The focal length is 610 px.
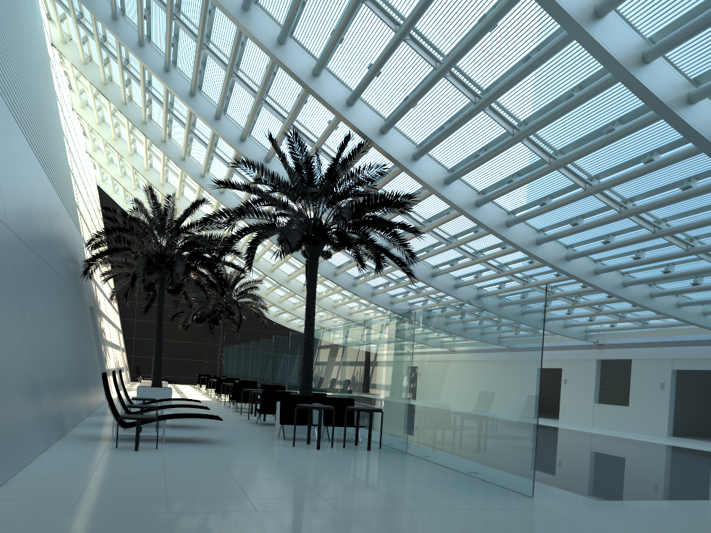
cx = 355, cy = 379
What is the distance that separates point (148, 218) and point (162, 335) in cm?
350

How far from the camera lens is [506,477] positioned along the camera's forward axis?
803cm

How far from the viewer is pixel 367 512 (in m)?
6.10

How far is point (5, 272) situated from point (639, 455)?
42.8ft

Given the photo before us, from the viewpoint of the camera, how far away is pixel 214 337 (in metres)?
43.0

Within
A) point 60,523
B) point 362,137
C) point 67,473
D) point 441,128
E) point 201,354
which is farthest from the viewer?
point 201,354

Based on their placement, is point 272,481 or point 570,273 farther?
point 570,273

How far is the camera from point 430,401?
10.4 meters

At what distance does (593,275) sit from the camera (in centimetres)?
1583

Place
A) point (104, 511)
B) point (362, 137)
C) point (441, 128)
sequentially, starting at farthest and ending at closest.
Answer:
point (362, 137), point (441, 128), point (104, 511)

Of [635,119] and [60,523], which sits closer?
[60,523]

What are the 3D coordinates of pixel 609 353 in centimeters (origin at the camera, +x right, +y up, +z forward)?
(966, 97, 2299)

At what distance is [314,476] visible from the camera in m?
8.03

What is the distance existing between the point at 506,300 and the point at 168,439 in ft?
21.2

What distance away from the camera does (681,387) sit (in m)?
21.7

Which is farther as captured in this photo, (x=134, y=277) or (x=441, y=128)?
(x=134, y=277)

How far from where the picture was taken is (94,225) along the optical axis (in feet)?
97.5

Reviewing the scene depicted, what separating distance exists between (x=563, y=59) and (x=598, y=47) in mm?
29944

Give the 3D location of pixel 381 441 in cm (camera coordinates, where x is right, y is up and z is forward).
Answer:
(48, -113, 1106)

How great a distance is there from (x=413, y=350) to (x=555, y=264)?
6351 mm

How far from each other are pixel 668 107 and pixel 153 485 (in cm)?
873

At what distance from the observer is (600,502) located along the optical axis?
25.1 feet

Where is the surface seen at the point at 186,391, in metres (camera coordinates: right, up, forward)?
(-8.96, -0.63, 32.08)
